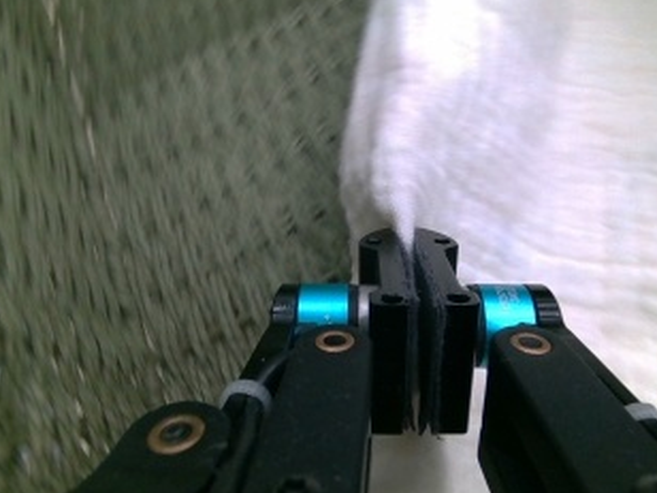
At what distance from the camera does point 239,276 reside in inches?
6.23

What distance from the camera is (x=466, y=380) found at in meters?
0.081

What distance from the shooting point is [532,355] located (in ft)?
0.219

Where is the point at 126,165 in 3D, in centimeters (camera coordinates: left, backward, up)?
(7.5, -17.9, 3.1)

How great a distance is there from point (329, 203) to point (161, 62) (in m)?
0.094

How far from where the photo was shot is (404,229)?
111 mm

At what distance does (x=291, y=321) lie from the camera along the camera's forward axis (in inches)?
3.28

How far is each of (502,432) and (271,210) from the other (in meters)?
0.112

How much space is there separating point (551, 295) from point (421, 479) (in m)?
0.056

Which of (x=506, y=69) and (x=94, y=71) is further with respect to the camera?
(x=94, y=71)

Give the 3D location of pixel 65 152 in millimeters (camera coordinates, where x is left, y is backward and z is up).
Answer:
(93, -170, 33)

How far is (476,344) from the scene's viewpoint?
80mm

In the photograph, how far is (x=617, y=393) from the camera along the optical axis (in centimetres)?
6.1

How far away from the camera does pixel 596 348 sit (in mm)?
131

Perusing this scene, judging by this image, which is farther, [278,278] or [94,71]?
[94,71]

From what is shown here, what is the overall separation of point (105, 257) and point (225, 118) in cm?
6.5

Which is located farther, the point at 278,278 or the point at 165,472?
the point at 278,278
